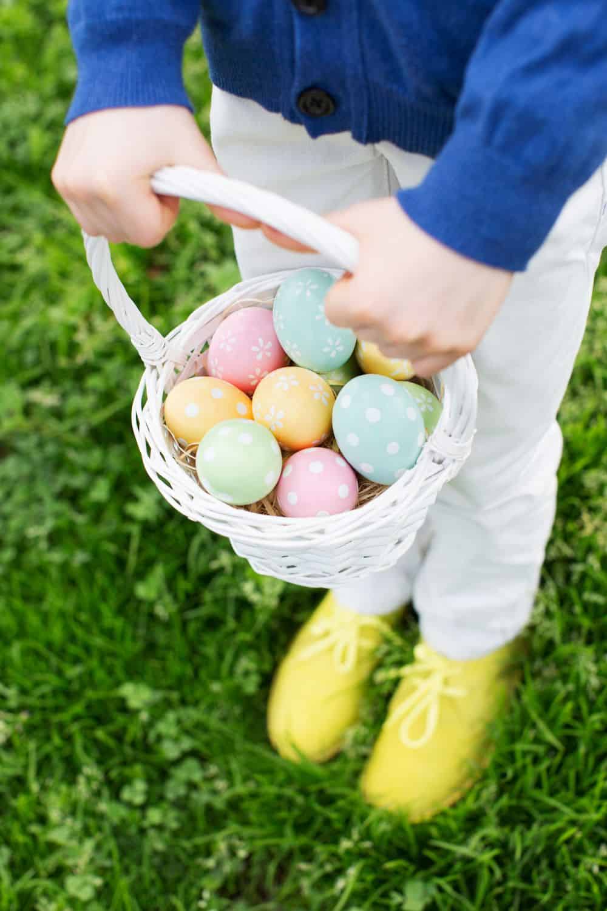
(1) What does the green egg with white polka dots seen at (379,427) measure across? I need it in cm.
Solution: about 4.7 cm
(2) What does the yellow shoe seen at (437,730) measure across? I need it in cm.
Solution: about 7.7 cm
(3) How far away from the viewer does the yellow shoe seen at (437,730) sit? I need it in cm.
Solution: about 89.5 cm
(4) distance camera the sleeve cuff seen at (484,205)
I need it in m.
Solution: about 0.563 m
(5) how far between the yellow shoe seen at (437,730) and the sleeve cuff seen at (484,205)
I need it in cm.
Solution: about 44.5 cm
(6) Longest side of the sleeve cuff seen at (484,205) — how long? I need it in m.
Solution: about 0.068 m
